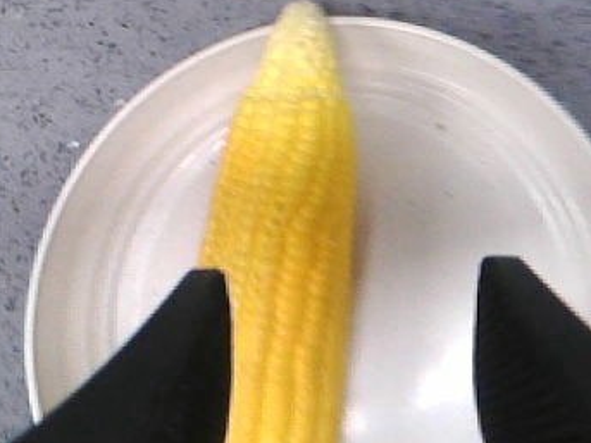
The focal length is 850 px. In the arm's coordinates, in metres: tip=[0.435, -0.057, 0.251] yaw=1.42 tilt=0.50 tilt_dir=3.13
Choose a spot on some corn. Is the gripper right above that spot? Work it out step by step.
Corn: pixel (281, 247)
Going straight down, the gripper lands at: (379, 262)
Offset right in the picture ≈ -0.026 m
Offset up in the picture ≈ 0.007 m
Picture right, in the arm's axes = (cos(yaw), sin(yaw)) = (cos(1.42), sin(1.42)) = (0.150, 0.989)
Picture up, in the arm's axes = (-sin(yaw), cos(yaw)) = (-0.989, 0.150)
Move = offset right × picture right + offset up × picture up = -0.026 × (0.150, 0.989) + 0.007 × (-0.989, 0.150) = (-0.011, -0.025) m
Target = tip + move = (0.435, -0.057) + (-0.011, -0.025) = (0.424, -0.082) m
Distance to move = √((-0.011)² + (-0.025)²) = 0.027 m
Lined up (within 0.02 m)? 0.027 ≥ 0.02, so no
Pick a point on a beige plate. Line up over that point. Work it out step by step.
Beige plate: pixel (507, 159)
Going straight down, the gripper lands at: (379, 262)
Offset right in the picture ≈ 0.042 m
Offset up in the picture ≈ 0.035 m
Picture right, in the arm's axes = (cos(yaw), sin(yaw)) = (cos(1.42), sin(1.42)) = (0.150, 0.989)
Picture up, in the arm's axes = (-sin(yaw), cos(yaw)) = (-0.989, 0.150)
Move = offset right × picture right + offset up × picture up = 0.042 × (0.150, 0.989) + 0.035 × (-0.989, 0.150) = (-0.028, 0.047) m
Target = tip + move = (0.435, -0.057) + (-0.028, 0.047) = (0.407, -0.010) m
Distance to move = √((-0.028)² + 0.047²) = 0.055 m
Lined up already (within 0.02 m)? 0.055 ≥ 0.02, so no
